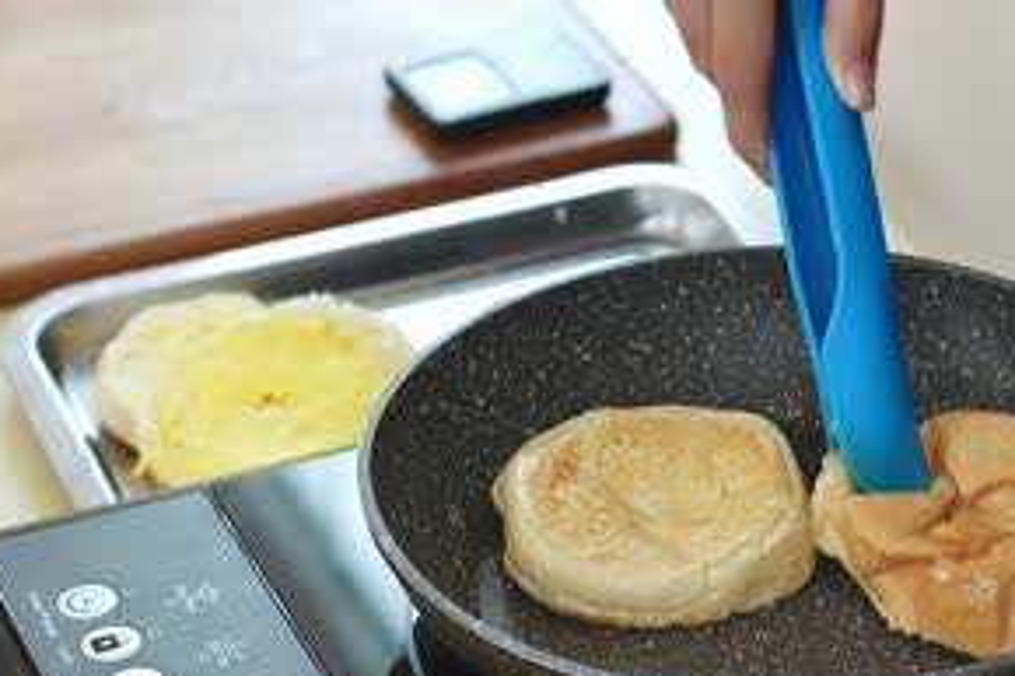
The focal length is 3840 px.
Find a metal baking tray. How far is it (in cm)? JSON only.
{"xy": [365, 271], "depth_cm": 139.1}
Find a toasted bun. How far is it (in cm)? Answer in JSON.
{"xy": [656, 516], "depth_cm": 113.1}
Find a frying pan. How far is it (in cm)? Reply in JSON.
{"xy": [824, 628], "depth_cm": 111.1}
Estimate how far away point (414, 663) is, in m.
1.109
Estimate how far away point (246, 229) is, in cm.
141.9
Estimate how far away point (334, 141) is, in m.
1.470
